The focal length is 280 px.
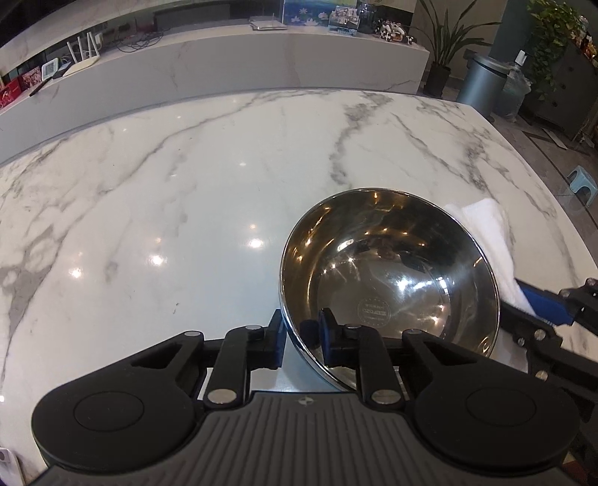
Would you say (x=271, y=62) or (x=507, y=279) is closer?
(x=507, y=279)

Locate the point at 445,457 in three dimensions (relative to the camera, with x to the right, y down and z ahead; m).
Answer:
(0.028, 0.041, 0.038)

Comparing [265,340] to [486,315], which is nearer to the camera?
[265,340]

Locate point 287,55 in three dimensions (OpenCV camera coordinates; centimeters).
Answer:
(-7.6, -88.1, 105.0)

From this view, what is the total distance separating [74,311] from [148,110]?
306mm

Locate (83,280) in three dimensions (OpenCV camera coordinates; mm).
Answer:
(-189, 27, 183)

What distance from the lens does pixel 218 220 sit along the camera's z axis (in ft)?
0.76

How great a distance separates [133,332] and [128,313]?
16 mm

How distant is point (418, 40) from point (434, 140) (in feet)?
4.94

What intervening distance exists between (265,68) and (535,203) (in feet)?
3.95

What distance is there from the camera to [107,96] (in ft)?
2.97

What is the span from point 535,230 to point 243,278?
0.36m

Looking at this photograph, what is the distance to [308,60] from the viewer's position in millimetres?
1092

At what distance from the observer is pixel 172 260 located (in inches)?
8.08

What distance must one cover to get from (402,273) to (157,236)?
0.20m

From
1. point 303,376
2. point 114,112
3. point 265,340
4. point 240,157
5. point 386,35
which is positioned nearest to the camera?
point 265,340

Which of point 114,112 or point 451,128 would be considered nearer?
point 451,128

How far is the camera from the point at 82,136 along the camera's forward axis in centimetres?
29.5

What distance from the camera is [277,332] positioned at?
0.347ft

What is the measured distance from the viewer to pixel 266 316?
0.19m

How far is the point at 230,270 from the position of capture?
0.21 metres

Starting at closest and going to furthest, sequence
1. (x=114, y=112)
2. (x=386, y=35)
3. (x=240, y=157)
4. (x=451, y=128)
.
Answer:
(x=240, y=157), (x=451, y=128), (x=114, y=112), (x=386, y=35)

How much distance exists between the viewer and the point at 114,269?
194 mm
